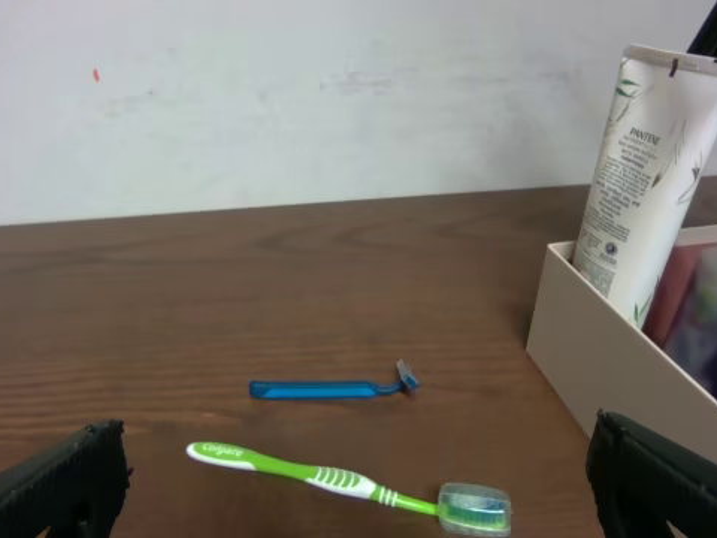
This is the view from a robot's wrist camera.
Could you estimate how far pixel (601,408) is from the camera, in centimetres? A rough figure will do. About 28cm.
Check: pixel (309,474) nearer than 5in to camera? No.
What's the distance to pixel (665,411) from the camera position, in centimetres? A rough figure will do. About 23cm.
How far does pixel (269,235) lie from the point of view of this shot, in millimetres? About 545mm.
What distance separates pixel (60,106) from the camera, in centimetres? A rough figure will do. About 52cm.
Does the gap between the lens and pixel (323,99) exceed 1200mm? No.
